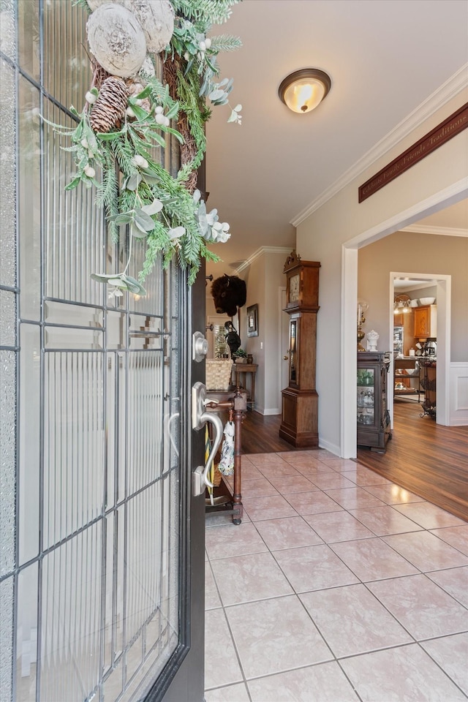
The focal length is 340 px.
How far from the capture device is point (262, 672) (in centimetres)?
121

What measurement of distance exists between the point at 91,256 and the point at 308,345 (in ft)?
12.1

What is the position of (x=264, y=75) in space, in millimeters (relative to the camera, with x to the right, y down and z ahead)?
(199, -1802, 2203)

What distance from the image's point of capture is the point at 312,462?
3473 millimetres

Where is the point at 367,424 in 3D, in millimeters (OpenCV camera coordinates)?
(1573, 866, 3969)

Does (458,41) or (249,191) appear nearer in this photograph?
(458,41)

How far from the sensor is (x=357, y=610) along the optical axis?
150cm

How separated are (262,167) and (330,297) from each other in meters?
1.57

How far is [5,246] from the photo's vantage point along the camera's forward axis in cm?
49

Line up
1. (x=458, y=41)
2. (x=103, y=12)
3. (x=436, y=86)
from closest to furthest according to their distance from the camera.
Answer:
(x=103, y=12) → (x=458, y=41) → (x=436, y=86)

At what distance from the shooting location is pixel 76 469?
64 cm

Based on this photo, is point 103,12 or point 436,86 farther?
point 436,86

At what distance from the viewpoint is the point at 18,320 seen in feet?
1.70

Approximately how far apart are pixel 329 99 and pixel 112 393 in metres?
2.66

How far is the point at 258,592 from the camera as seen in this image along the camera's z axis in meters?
1.60

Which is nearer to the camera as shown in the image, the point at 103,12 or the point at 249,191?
the point at 103,12

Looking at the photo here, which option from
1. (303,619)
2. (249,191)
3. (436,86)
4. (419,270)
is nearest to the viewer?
(303,619)

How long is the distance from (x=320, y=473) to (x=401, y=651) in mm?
1867

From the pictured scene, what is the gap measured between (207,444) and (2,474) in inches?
32.6

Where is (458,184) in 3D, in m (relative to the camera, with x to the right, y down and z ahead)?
(1.49, -1.11, 2.24)

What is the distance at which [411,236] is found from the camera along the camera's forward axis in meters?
5.05

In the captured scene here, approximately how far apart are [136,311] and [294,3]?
202cm

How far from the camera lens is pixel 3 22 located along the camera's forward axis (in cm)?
48
